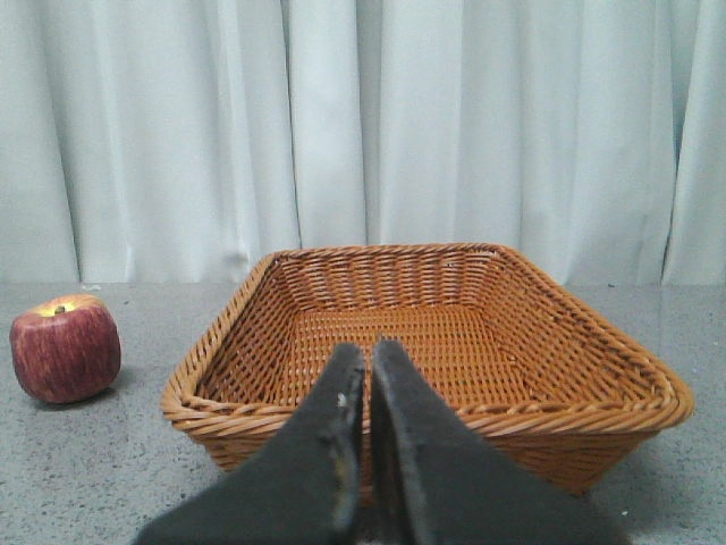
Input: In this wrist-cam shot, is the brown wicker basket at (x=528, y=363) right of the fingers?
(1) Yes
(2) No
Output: 1
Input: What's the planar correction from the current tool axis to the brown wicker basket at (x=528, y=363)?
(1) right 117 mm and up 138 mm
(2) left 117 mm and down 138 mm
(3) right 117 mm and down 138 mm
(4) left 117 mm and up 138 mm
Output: 3
